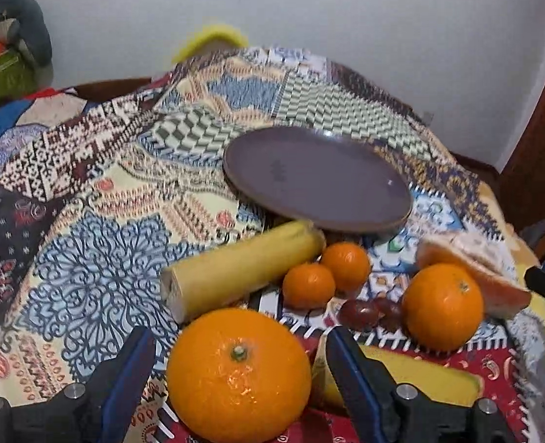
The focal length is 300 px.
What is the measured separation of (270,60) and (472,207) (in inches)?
17.92

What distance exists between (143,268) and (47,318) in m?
0.071

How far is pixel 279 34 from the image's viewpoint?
4.060 feet

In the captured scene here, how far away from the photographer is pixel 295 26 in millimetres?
1212

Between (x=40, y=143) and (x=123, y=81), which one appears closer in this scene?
(x=40, y=143)

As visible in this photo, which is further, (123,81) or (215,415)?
(123,81)

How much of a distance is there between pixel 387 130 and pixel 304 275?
1.212 ft

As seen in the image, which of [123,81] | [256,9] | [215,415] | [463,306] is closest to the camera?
[215,415]

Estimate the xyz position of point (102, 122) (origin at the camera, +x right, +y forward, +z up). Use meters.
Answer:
(-0.203, 0.311, 0.127)

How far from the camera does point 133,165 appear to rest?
250 mm

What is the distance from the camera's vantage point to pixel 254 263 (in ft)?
0.581

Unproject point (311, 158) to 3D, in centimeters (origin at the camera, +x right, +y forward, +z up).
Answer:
(4.3, 32.2, 6.9)

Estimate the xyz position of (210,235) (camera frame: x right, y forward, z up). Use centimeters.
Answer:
(-4.5, 21.7, -1.0)

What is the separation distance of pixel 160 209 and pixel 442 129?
6.444 ft

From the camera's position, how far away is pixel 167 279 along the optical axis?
0.159 meters

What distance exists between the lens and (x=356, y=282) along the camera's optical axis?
19.6 cm

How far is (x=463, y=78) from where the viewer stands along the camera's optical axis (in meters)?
1.389

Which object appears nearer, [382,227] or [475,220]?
[382,227]

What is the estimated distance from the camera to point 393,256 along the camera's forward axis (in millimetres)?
239

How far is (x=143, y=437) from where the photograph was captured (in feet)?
0.339

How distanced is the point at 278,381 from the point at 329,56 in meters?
1.544

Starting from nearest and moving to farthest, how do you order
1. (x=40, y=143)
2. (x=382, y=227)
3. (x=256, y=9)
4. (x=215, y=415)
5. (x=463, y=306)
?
(x=215, y=415) → (x=463, y=306) → (x=382, y=227) → (x=40, y=143) → (x=256, y=9)

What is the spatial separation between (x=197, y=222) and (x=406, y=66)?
1634 mm
